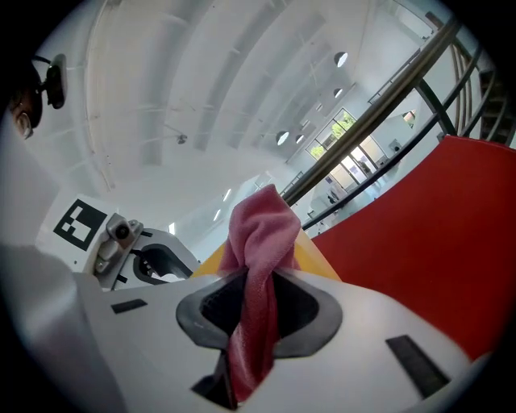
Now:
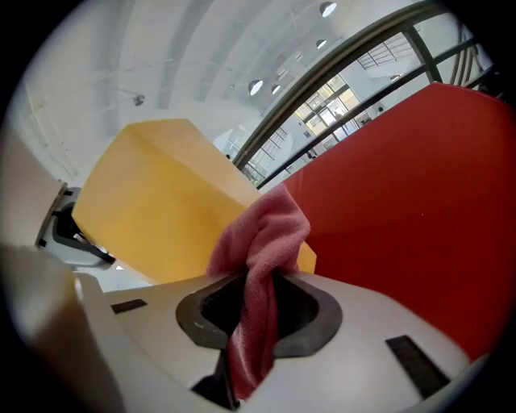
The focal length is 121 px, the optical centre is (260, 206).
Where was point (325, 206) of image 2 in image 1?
[355, 271]
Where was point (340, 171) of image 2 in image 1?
[369, 238]
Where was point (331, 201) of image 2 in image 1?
[361, 267]
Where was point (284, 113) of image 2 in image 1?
[317, 177]
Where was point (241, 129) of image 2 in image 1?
[267, 174]
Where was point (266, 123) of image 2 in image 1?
[300, 185]
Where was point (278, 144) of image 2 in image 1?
hidden
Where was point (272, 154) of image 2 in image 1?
hidden
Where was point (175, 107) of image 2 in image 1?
[211, 150]
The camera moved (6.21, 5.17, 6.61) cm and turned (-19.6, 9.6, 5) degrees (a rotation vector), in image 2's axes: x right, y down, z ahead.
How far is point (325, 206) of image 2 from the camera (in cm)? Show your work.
In image 1: (355, 271)
Lens distortion: too large to triangulate
Depth ≈ 26.5 cm
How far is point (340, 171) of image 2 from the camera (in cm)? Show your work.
In image 1: (369, 238)
Lens distortion: too large to triangulate
Depth ≈ 28.3 cm
